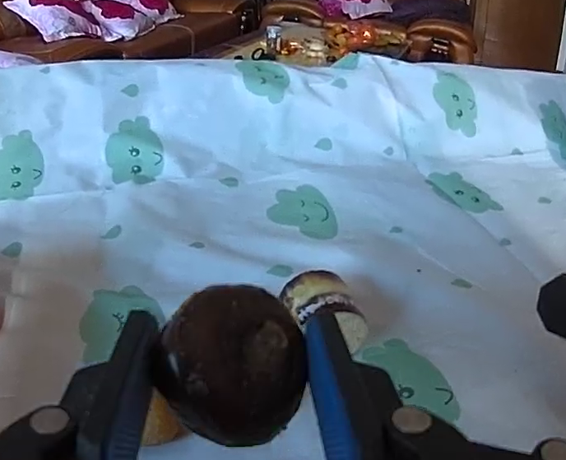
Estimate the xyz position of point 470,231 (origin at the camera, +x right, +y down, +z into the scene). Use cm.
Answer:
(12.3, 0.2, 31.4)

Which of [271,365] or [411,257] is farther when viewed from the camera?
[411,257]

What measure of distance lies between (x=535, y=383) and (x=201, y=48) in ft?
9.633

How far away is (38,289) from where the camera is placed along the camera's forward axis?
23.9 centimetres

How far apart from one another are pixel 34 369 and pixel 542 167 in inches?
16.84

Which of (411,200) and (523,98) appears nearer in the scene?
(411,200)

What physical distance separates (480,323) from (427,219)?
0.101 m

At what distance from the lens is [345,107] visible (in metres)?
0.400

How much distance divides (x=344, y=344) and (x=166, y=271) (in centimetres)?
17.3

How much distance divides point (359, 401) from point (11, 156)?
0.340 meters

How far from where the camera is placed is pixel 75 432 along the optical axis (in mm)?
74

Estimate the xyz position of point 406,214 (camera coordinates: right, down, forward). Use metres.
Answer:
(0.083, -0.010, 0.330)

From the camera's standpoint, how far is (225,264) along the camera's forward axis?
0.267 metres

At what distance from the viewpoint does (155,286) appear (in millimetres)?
250

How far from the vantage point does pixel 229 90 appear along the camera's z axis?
0.385 meters

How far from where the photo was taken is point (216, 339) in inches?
4.08

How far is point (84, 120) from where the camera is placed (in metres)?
0.357

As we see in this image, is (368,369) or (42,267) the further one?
(42,267)

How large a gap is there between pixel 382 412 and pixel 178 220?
0.775ft

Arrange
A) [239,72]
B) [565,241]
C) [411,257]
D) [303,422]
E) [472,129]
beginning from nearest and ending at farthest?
1. [303,422]
2. [411,257]
3. [565,241]
4. [239,72]
5. [472,129]

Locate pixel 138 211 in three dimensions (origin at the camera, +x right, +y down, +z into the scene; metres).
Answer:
(-0.090, -0.011, 0.306)

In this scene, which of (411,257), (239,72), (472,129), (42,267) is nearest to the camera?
(42,267)

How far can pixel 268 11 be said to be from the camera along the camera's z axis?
3.368 metres
